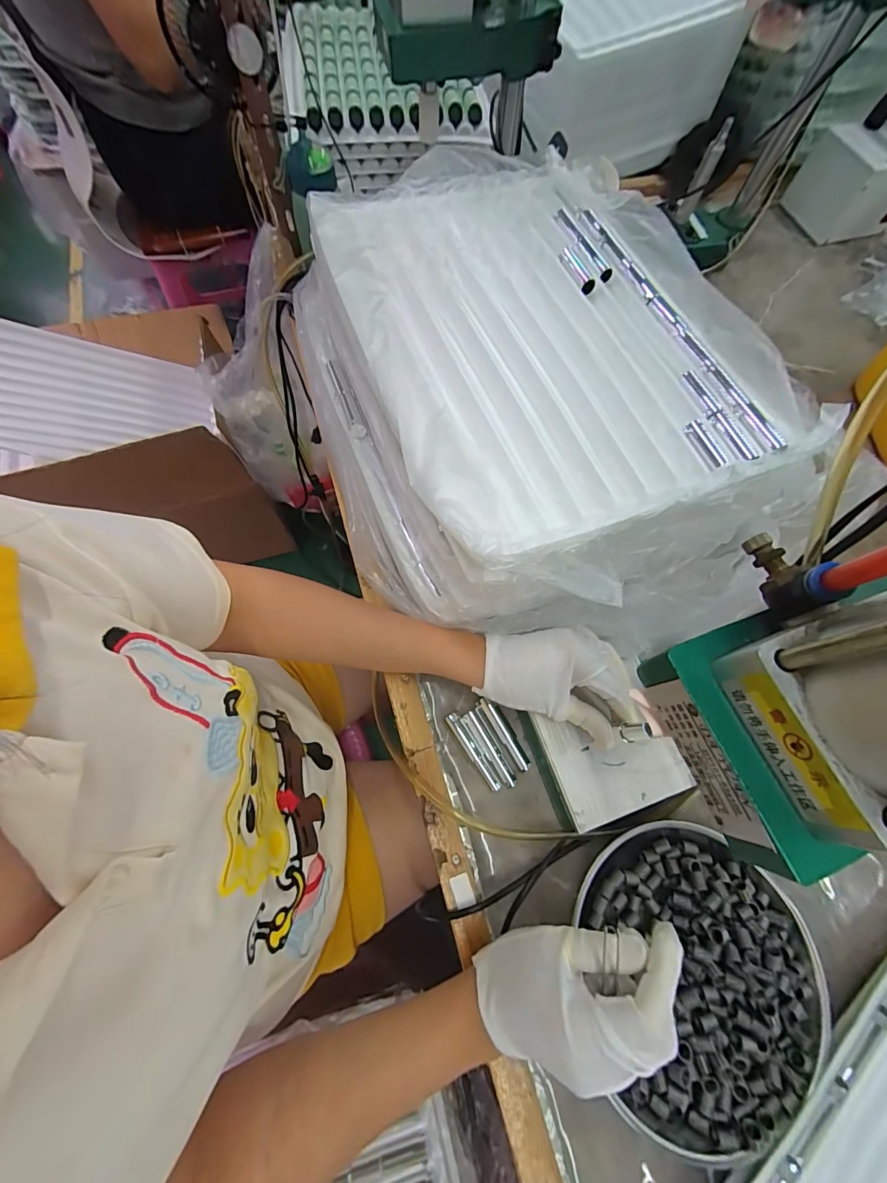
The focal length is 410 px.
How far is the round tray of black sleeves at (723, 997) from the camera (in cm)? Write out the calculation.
Opposite edges: (659, 820), (734, 1167)
Physical size ~ 28.4 cm
Size in the image = sqrt((734 - 659)**2 + (1167 - 820)**2) = 355 px
Depth = focal length * physical size / size in the image = 410 * 28.4 / 355 = 32.8 cm
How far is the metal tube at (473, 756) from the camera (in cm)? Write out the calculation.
Opposite edges: (452, 713), (498, 791)
Physical size ~ 8.8 cm
Size in the image = sqrt((498 - 452)**2 + (791 - 713)**2) = 91 px
Depth = focal length * physical size / size in the image = 410 * 8.8 / 91 = 39.6 cm
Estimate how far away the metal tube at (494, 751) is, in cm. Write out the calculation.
Opposite edges: (471, 712), (514, 786)
Physical size ~ 8.3 cm
Size in the image = sqrt((514 - 471)**2 + (786 - 712)**2) = 86 px
Depth = focal length * physical size / size in the image = 410 * 8.3 / 86 = 39.6 cm
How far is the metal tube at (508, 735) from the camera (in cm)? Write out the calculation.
Opposite edges: (485, 699), (528, 770)
Physical size ~ 8.2 cm
Size in the image = sqrt((528 - 485)**2 + (770 - 699)**2) = 83 px
Depth = focal length * physical size / size in the image = 410 * 8.2 / 83 = 40.5 cm
